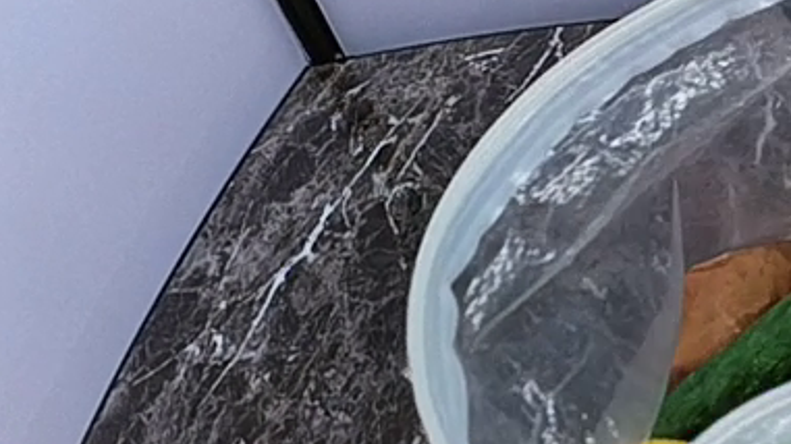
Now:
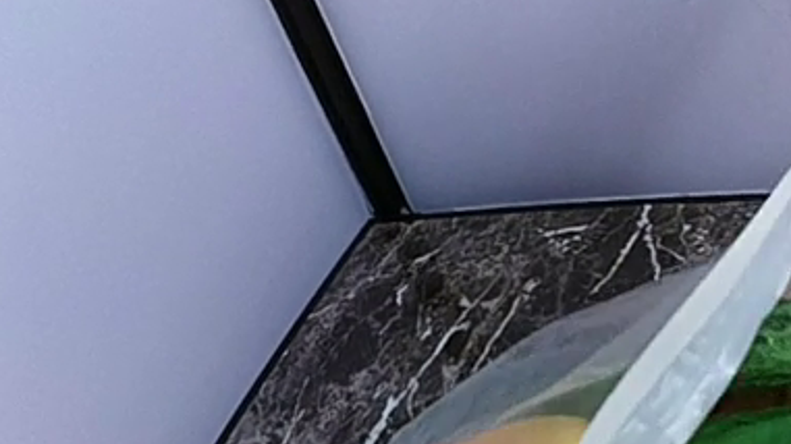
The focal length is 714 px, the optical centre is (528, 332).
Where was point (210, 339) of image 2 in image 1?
[162, 176]
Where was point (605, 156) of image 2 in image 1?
out of view
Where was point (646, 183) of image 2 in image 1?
[557, 10]
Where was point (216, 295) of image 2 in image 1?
[166, 136]
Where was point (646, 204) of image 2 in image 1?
[559, 27]
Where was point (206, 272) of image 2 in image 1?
[155, 116]
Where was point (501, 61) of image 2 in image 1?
out of view
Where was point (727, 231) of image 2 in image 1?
hidden
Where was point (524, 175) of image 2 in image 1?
[448, 13]
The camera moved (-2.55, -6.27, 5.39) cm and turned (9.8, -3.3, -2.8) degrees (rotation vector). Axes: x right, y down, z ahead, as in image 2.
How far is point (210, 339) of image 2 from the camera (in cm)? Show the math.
Match in image 1: (162, 176)
Lens distortion: too large to triangulate
Estimated depth ≈ 57.3 cm
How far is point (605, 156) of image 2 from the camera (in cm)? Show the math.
Match in image 1: out of view, so can't triangulate
Estimated depth ≈ 68.1 cm
